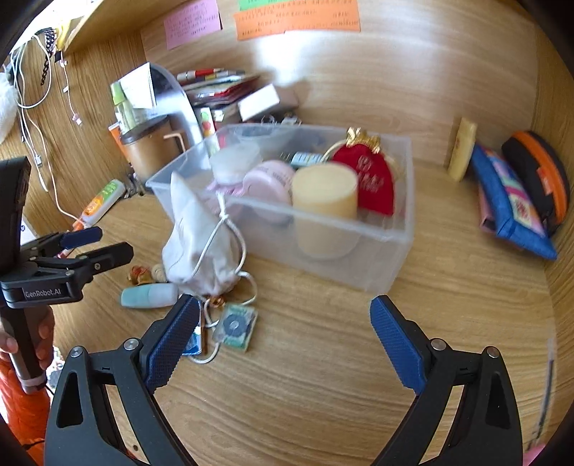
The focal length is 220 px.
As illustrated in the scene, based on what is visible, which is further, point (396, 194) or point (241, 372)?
point (396, 194)

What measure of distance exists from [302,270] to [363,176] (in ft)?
0.352

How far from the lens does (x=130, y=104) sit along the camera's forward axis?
27.0 cm

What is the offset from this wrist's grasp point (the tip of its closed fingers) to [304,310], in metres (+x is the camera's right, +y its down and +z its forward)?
(0.016, 0.022, 0.042)

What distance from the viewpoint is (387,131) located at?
30.5cm

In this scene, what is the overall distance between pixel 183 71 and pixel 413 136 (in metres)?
0.467

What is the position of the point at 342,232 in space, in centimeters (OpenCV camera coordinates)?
(3.6, -0.3, 13.1)

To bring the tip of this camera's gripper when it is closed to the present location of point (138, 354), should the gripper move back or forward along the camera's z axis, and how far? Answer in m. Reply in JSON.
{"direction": "back", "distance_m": 0.070}

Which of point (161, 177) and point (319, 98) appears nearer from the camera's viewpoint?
point (161, 177)

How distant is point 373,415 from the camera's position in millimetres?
105

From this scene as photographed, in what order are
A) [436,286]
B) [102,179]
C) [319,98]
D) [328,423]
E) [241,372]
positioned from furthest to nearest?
[102,179] > [319,98] > [436,286] > [241,372] > [328,423]

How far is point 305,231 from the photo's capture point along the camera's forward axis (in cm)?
14.8

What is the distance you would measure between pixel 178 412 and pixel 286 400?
8.5 centimetres

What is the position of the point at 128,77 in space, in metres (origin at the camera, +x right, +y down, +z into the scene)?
(-0.244, -0.253, 0.215)

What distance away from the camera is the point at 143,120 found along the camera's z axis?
31.4 cm

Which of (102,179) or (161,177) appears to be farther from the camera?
(102,179)

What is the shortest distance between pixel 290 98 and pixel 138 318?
0.364m

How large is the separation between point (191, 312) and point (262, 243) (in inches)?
4.04

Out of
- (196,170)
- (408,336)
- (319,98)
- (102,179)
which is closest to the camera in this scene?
(408,336)

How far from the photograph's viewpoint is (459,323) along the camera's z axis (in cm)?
13.5

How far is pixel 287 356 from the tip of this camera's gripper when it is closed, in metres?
0.053

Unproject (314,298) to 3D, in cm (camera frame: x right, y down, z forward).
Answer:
(2.5, 5.0, 17.7)

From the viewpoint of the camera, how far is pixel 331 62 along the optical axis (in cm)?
25.8

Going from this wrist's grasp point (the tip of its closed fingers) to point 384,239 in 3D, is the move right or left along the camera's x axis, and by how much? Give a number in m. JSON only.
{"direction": "right", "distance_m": 0.057}

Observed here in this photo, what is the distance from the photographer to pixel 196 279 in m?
0.150

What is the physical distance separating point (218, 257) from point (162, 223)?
17.2 cm

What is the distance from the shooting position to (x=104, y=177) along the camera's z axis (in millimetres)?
346
